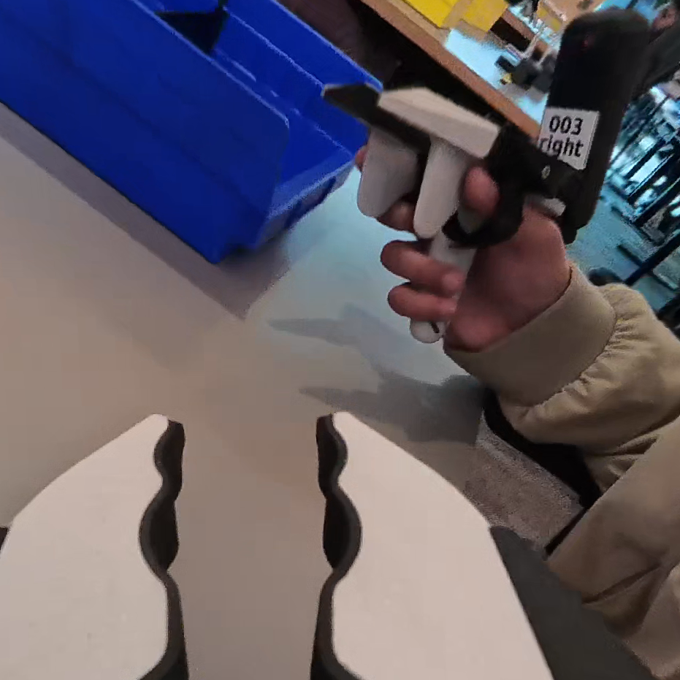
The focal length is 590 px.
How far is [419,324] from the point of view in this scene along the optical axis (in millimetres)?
401

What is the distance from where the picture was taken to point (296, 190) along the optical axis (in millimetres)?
428

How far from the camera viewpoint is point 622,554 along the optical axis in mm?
358

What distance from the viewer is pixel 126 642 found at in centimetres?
6.4

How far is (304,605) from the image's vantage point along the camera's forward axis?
24.0 centimetres

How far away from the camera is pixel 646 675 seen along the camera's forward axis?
0.069 meters

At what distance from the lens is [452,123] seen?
1.061ft

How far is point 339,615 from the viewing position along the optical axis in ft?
0.237
